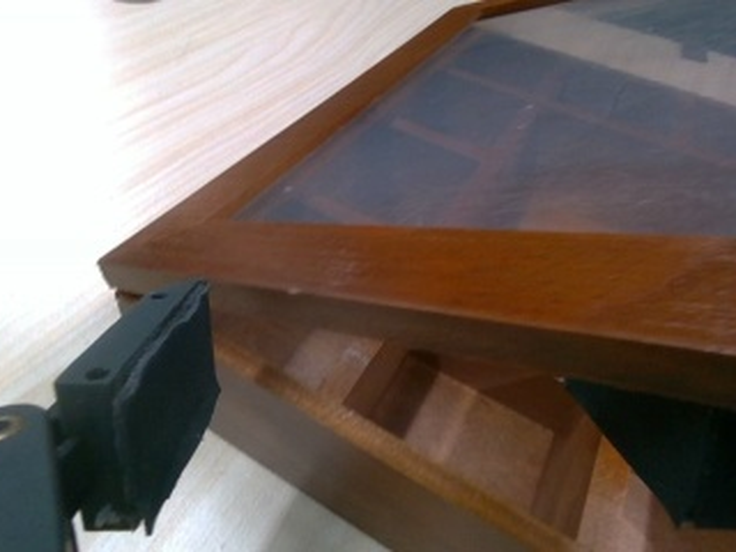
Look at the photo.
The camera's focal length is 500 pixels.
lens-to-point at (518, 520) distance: 9.4 cm
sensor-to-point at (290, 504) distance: 15.7 cm
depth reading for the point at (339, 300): 9.0 cm
